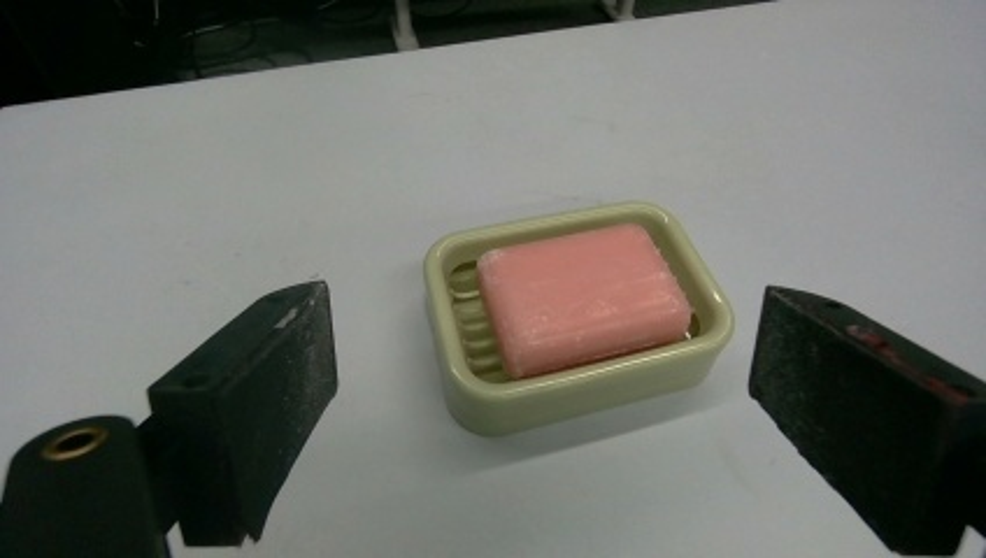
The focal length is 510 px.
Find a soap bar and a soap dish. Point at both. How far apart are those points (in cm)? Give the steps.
Soap bar: at (584, 296), depth ≈ 19.7 cm
Soap dish: at (501, 405), depth ≈ 18.8 cm
Gap in the image plane ≈ 5.2 cm
Depth gap = 19.7 − 18.8 = 0.9 cm
Total distance = √(gap in the image plane² + depth gap²) = √(5.2² + 0.9²) = 5.3 cm
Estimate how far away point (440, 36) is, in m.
1.54
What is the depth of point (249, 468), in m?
0.07
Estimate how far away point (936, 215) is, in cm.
29.3
